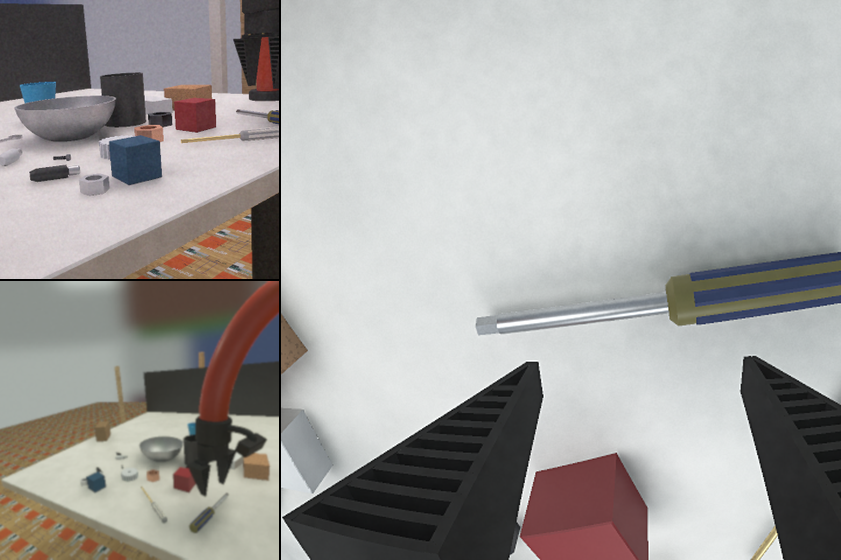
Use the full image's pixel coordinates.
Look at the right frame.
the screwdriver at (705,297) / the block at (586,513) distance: 11.1 cm
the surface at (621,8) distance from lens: 14.5 cm
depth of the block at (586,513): 18.5 cm
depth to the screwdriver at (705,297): 15.9 cm
